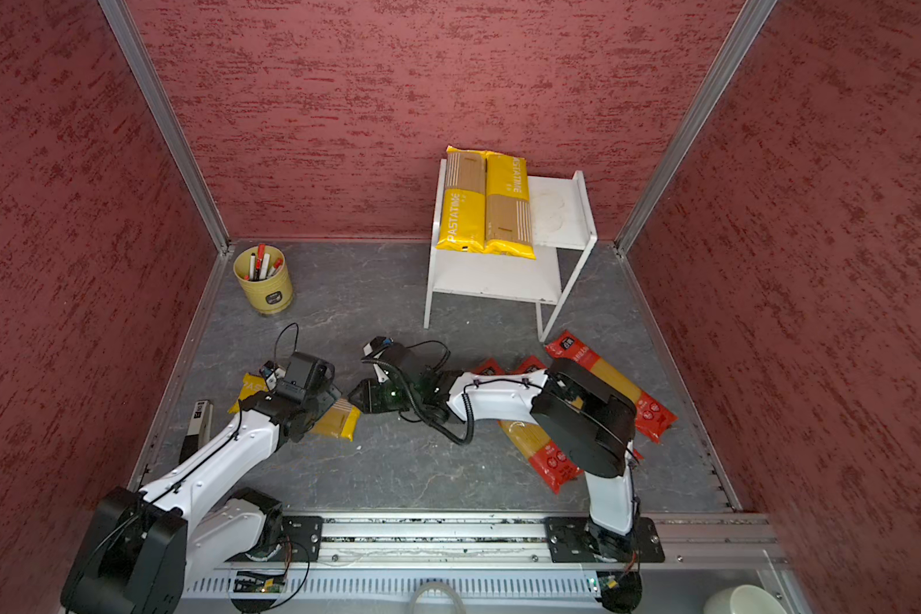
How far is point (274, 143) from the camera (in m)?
1.017
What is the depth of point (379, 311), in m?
1.078
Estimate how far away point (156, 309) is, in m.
0.947
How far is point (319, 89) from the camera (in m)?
0.910
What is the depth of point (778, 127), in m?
0.760
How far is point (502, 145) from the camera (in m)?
1.012
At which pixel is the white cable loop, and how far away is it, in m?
(439, 585), 0.716 m
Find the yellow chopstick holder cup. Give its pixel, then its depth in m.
(262, 272), 1.021 m
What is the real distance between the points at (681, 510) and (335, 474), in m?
0.666
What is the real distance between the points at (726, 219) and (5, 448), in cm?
132.1
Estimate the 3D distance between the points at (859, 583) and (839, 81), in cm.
76.1
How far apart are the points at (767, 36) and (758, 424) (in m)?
0.731
